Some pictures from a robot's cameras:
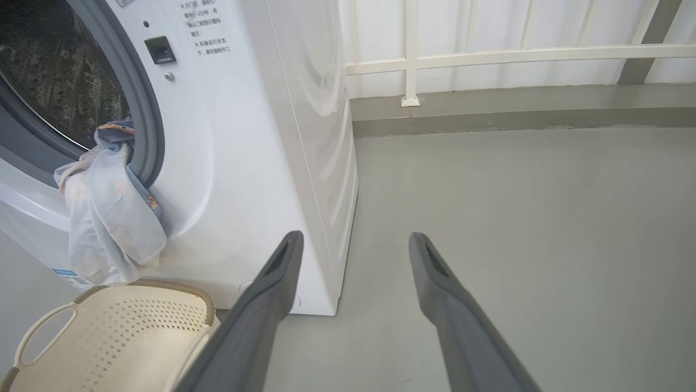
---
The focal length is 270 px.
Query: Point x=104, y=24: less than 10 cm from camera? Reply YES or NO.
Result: NO
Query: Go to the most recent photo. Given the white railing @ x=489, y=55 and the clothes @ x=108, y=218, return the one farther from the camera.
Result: the white railing
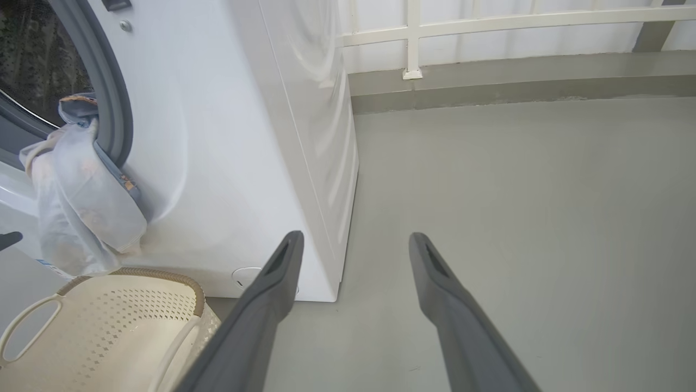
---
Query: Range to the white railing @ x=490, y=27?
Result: approx. 76.2 cm
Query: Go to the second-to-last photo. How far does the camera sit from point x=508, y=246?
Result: approx. 51.5 cm
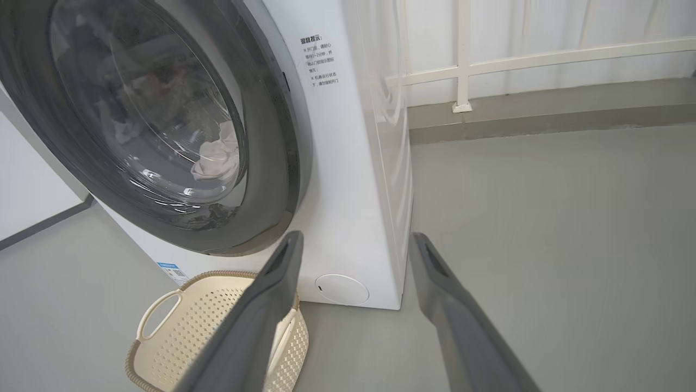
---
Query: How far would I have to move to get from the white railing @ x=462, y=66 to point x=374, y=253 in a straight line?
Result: approx. 74.9 cm
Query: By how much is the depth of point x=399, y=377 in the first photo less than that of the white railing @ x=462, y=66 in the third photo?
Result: 47.1 cm
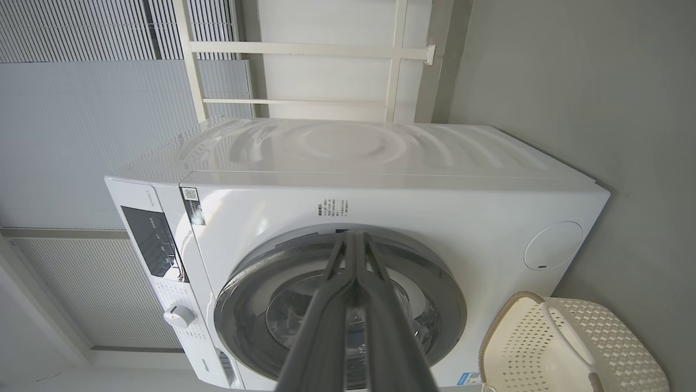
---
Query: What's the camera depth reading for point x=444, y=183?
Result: approx. 38.6 cm
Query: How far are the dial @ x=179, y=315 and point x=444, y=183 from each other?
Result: approx. 52.9 cm
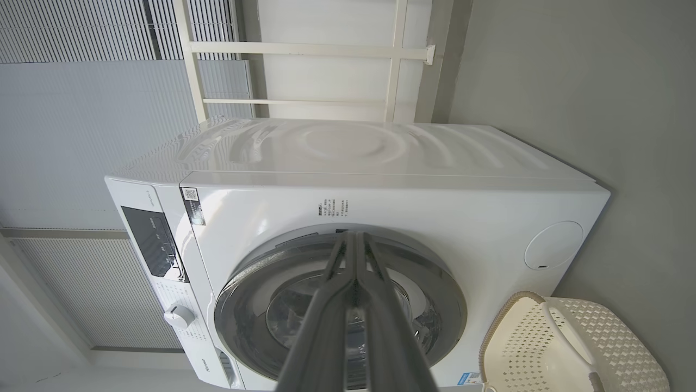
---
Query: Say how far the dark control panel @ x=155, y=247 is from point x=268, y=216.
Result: approx. 20.4 cm
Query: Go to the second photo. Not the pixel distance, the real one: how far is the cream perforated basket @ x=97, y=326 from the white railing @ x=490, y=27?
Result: approx. 115.3 cm
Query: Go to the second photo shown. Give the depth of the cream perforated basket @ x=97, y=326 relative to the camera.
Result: approx. 40.9 cm
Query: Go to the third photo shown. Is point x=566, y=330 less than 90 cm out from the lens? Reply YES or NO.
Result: YES
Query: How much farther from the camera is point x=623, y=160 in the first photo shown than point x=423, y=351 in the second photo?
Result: 31.7 cm
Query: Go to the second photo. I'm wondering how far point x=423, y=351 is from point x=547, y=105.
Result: approx. 80.1 cm
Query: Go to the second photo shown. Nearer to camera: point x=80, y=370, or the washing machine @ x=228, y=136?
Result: the washing machine @ x=228, y=136
